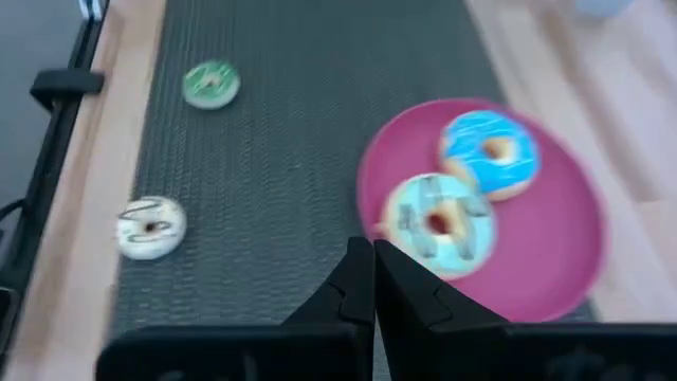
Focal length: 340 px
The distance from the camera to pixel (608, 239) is 294 mm.
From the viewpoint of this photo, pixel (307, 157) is 308 mm away.
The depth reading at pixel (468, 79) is 367 mm.
